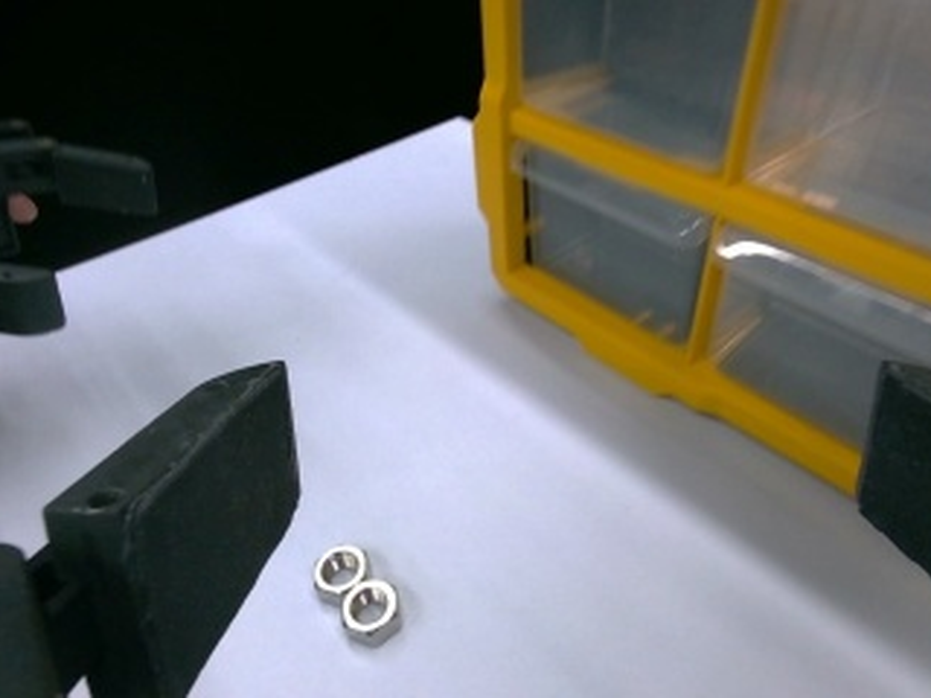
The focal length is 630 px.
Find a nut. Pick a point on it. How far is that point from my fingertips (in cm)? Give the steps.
Where the fingertips would meet: pixel (569, 385), depth ≈ 11.2 cm
Nut: pixel (368, 603), depth ≈ 25.0 cm
Forward = object depth - fingertip depth = 25.0 - 11.2 = 13.8 cm
Right of the fingertips ≈ -6.9 cm
Down from the fingertips ≈ 9.5 cm
Straight-line distance = √(forward² + right² + down²) = √(13.8² + (-6.9)² + 9.5²) = 18.1 cm
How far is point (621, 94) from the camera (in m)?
0.265
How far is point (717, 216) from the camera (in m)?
0.252
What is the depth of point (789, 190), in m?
0.231
